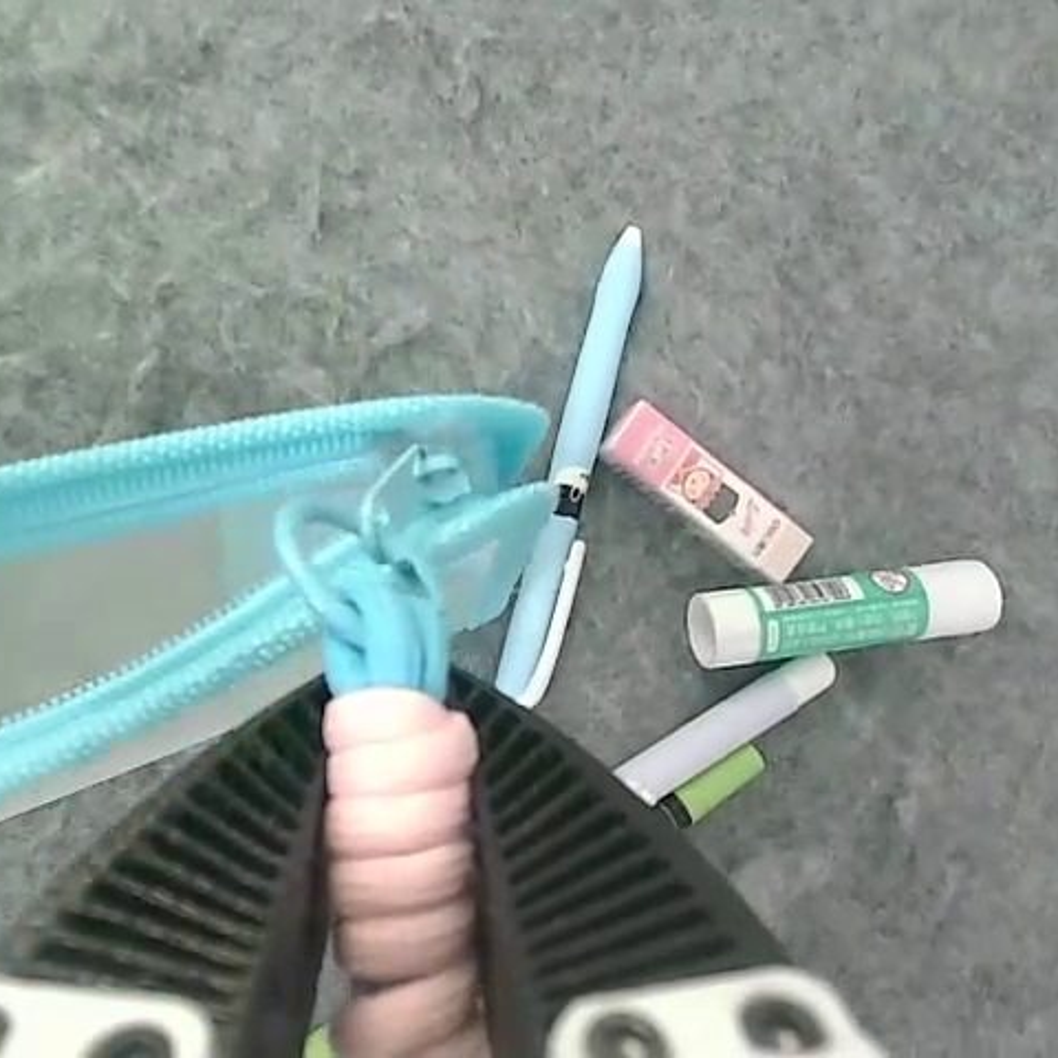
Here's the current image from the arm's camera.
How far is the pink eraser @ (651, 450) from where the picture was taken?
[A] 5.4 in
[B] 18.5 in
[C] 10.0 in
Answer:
C
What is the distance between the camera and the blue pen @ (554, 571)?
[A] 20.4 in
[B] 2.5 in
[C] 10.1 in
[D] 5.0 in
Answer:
C
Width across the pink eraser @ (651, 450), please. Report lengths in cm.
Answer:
1.7 cm
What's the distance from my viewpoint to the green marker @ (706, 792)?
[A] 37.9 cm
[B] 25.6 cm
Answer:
B
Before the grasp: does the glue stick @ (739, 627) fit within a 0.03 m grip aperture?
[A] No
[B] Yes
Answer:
B
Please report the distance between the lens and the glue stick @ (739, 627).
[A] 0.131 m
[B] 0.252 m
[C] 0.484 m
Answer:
B
